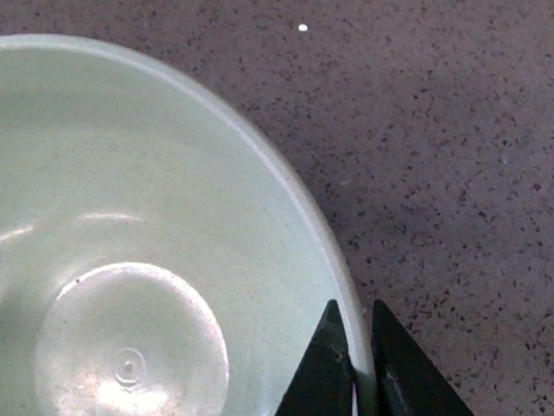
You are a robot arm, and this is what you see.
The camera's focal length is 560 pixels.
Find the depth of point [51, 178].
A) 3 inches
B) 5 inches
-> B) 5 inches
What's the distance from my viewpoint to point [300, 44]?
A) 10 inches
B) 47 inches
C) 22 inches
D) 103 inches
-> A) 10 inches
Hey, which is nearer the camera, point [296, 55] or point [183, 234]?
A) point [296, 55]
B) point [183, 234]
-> B) point [183, 234]
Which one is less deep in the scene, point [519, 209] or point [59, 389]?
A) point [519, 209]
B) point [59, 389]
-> B) point [59, 389]
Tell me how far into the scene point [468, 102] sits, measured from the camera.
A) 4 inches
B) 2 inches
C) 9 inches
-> C) 9 inches
